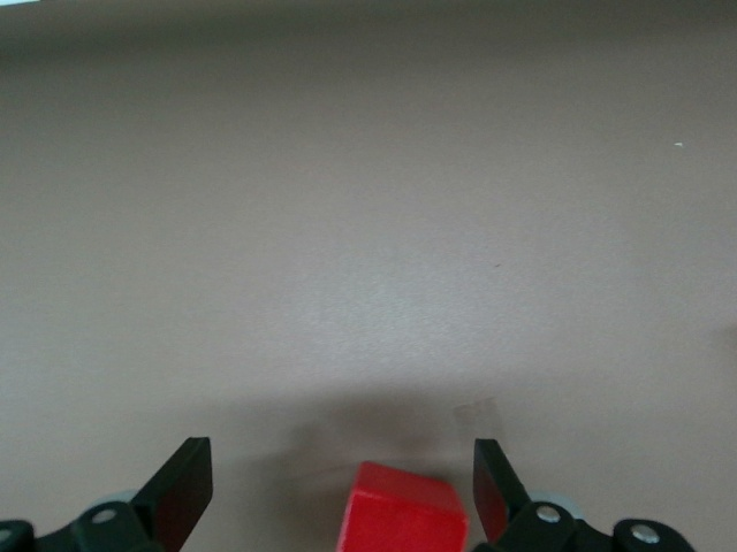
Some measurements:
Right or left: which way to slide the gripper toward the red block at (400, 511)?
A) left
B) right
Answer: B)
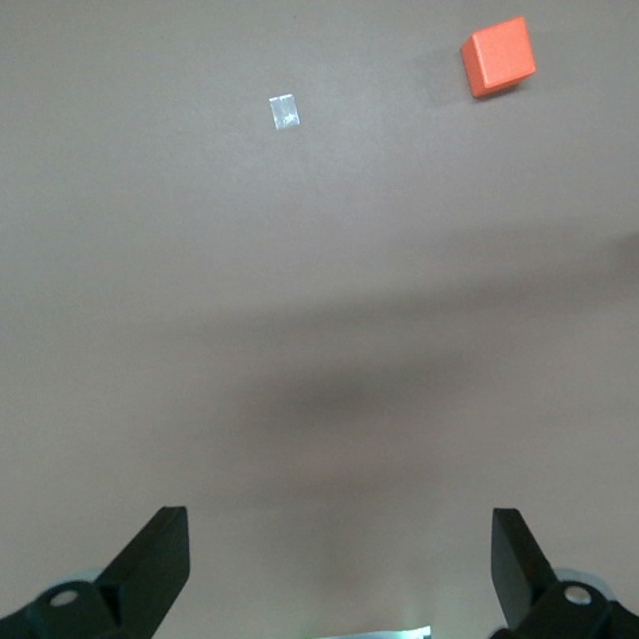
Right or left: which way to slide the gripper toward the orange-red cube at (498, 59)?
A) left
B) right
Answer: B)
